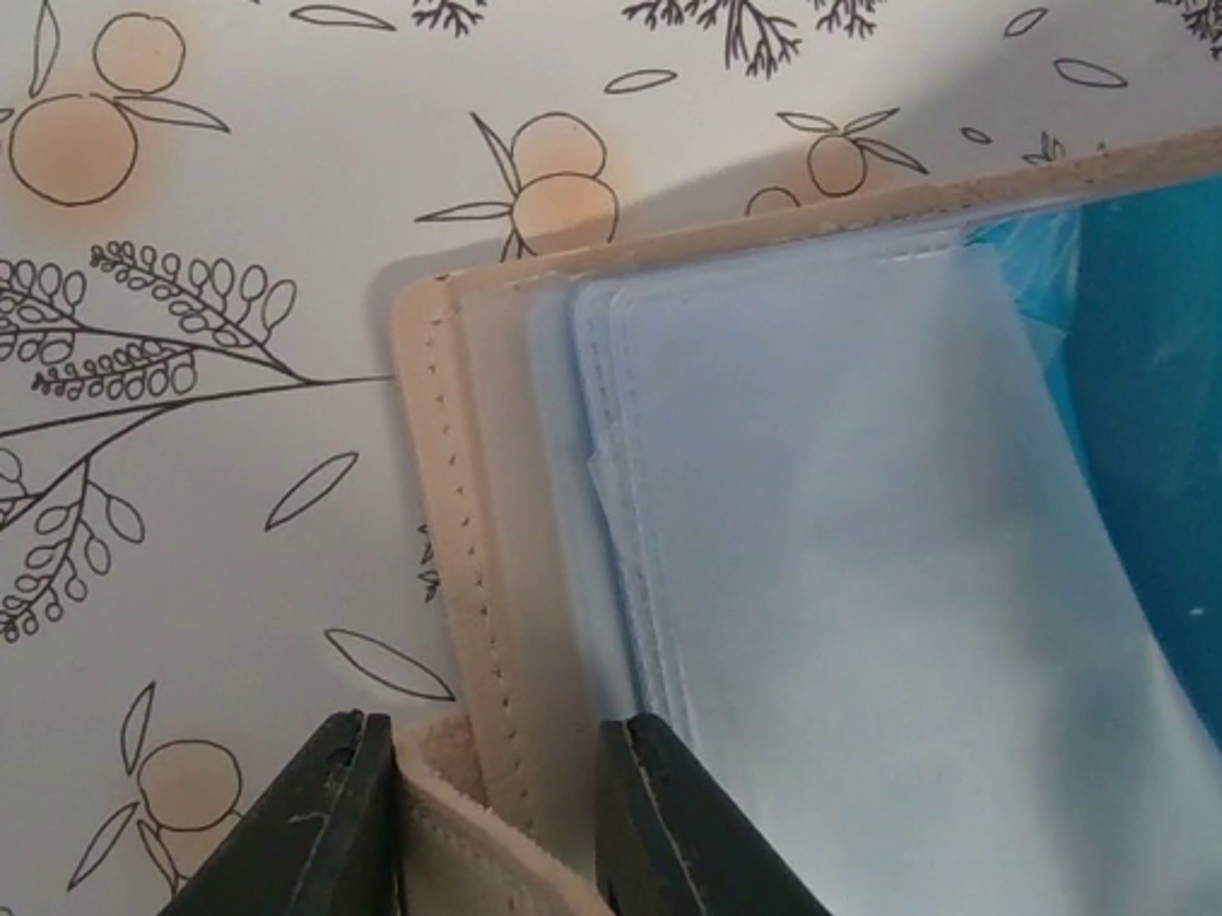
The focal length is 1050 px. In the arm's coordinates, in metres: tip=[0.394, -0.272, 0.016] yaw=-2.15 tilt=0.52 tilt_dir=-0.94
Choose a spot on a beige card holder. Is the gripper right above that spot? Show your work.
Beige card holder: pixel (463, 837)
Going straight down, the gripper lands at: (499, 772)
Gap right in the image: about -0.005 m
Gap up in the image: about -0.002 m
Image right, in the arm's axes = (cos(yaw), sin(yaw)) = (cos(-2.15), sin(-2.15)) = (-0.547, -0.837)
Image up, in the arm's axes = (-sin(yaw), cos(yaw)) = (0.837, -0.547)
Move = gap right * image right + gap up * image up = -0.005 * (-0.547, -0.837) + (-0.002) * (0.837, -0.547) = (0.001, 0.005) m
New position = tip + move = (0.394, -0.272) + (0.001, 0.005) = (0.395, -0.267) m
Distance to move = sqrt(0.001^2 + 0.005^2) = 0.005 m
Lined up (within 0.02 m)? 0.005 < 0.02, so yes
